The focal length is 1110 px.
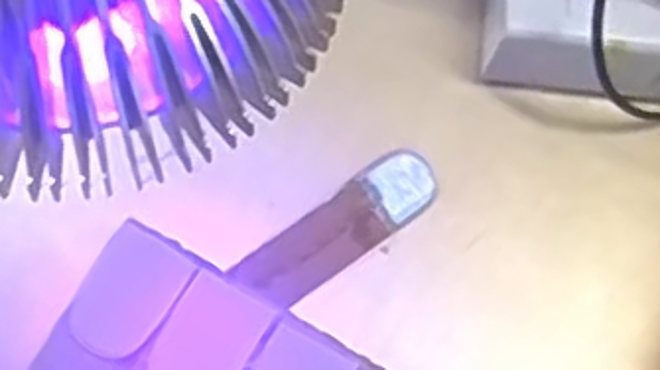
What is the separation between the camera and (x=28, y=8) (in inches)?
6.08

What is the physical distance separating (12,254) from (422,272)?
157mm

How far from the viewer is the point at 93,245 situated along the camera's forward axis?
42.1 centimetres

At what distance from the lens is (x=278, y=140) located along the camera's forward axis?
443 millimetres

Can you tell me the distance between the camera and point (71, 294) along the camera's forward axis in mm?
412

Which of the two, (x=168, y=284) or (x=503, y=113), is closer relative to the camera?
(x=168, y=284)

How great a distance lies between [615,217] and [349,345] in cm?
11.7

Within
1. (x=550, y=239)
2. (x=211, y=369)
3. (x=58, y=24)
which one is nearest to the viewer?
(x=58, y=24)

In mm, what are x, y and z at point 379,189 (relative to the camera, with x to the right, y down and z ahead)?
(19, 2, 427)

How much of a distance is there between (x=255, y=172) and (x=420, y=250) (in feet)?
0.235

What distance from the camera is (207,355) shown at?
1.295ft

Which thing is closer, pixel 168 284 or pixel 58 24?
pixel 58 24

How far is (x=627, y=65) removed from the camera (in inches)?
16.99

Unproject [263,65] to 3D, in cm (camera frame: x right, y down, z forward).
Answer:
(-1.0, -1.9, 17.3)

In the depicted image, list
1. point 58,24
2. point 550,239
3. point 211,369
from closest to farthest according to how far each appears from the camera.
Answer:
point 58,24 → point 211,369 → point 550,239

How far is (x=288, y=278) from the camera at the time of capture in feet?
1.373

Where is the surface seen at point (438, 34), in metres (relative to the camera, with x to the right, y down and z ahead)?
(0.044, -0.062, 0.460)

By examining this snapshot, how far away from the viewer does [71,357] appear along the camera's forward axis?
1.300 feet

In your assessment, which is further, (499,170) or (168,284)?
(499,170)

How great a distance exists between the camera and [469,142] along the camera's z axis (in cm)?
44.8

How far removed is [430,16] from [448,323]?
0.128 m

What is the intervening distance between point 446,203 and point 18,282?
167mm

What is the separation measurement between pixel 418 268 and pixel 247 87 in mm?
262
